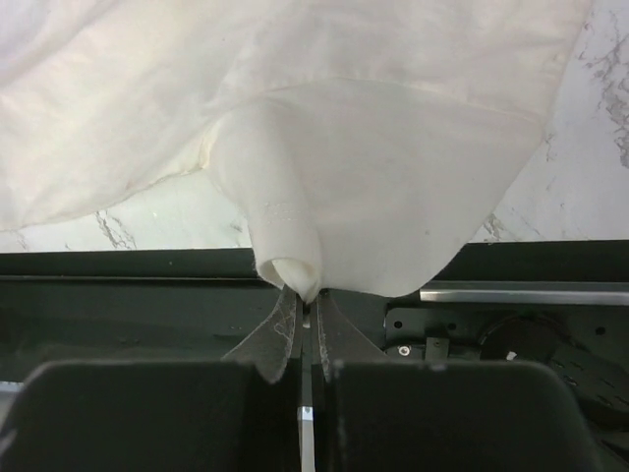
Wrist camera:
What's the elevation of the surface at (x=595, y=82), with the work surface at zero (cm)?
Its height is 0.0 centimeters.
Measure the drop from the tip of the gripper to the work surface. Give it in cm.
I'd estimate 15.5 centimeters.
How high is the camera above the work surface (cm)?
The camera is at 29.1 centimeters.
